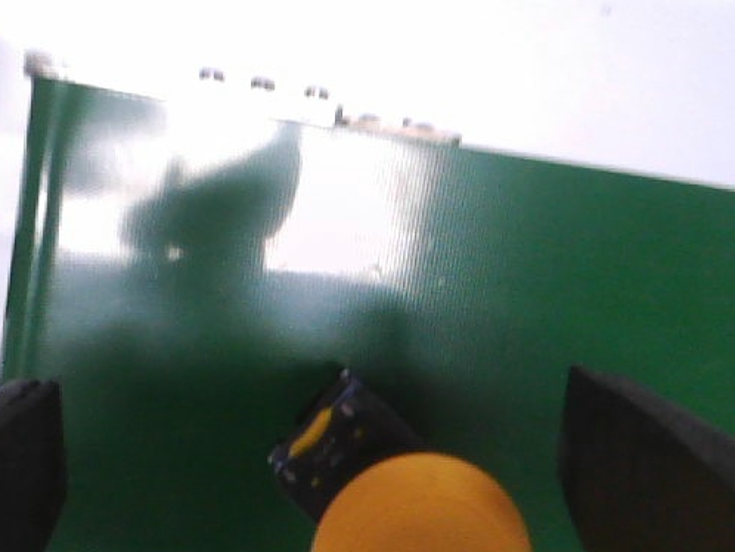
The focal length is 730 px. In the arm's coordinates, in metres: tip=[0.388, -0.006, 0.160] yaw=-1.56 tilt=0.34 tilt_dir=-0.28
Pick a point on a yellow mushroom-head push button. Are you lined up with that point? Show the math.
Yellow mushroom-head push button: pixel (415, 548)
Going straight down, the gripper lands at: (274, 376)
Gap right in the image ≈ 0.015 m
Gap up in the image ≈ -0.009 m
Image right, in the arm's axes = (cos(yaw), sin(yaw)) = (cos(-1.56), sin(-1.56)) = (0.011, -1.000)
Image up, in the arm's axes = (-sin(yaw), cos(yaw)) = (1.000, 0.011)
Move = gap right × image right + gap up × image up = 0.015 × (0.011, -1.000) + (-0.009) × (1.000, 0.011) = (-0.009, -0.015) m
Goal = tip + move = (0.388, -0.006) + (-0.009, -0.015) = (0.379, -0.021) m
Distance to move = √((-0.009)² + (-0.015)²) = 0.017 m
Lined up (within 0.02 m)? 0.017 < 0.02, so yes
